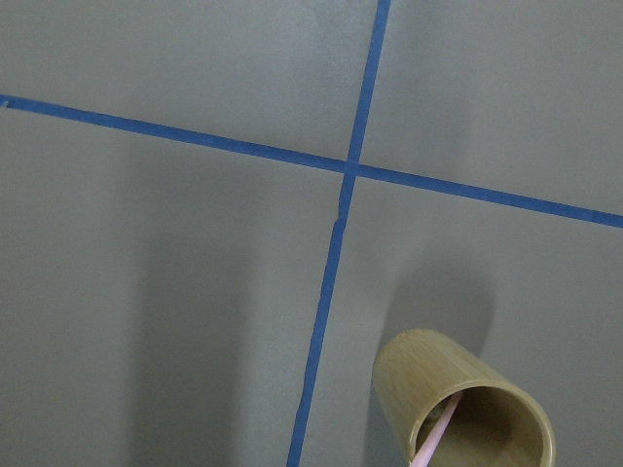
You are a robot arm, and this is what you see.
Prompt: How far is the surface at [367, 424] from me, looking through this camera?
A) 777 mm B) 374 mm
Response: B

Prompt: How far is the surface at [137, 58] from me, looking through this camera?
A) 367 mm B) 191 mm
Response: A

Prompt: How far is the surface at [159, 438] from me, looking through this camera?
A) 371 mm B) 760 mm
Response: A

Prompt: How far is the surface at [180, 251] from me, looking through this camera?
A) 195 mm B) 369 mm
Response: B

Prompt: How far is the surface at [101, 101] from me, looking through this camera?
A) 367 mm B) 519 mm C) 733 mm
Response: A

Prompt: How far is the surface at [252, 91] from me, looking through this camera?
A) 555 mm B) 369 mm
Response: B

